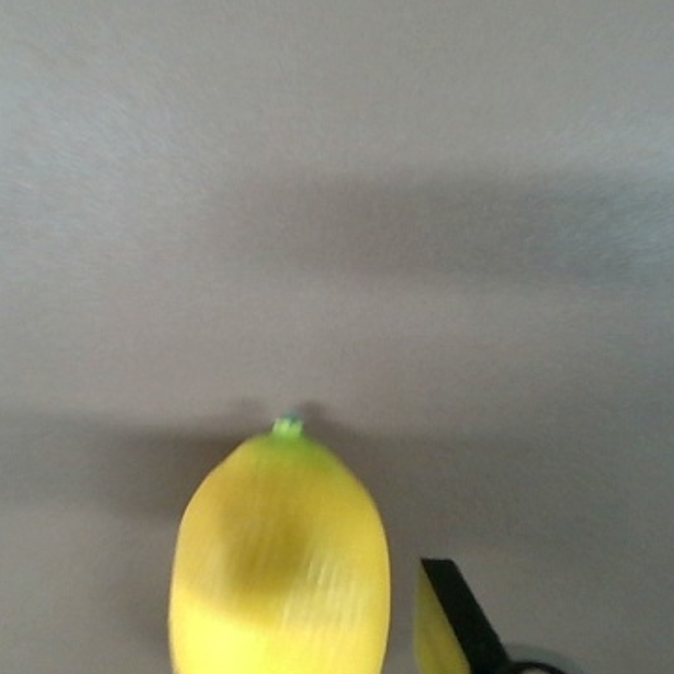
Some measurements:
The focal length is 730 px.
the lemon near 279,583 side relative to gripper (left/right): Right.
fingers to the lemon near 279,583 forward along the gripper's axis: 0.019 m.
